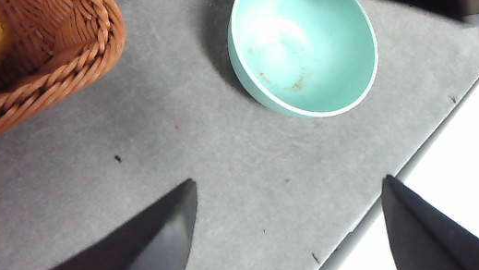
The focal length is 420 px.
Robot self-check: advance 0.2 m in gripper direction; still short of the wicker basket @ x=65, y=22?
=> no
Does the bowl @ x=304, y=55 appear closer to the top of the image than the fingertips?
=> yes
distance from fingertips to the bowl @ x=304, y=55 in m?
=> 0.251 m
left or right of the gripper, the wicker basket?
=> left
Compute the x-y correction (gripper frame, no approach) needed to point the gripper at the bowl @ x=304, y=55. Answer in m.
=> right by 0.010 m, down by 0.031 m
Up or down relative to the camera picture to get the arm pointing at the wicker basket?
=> up
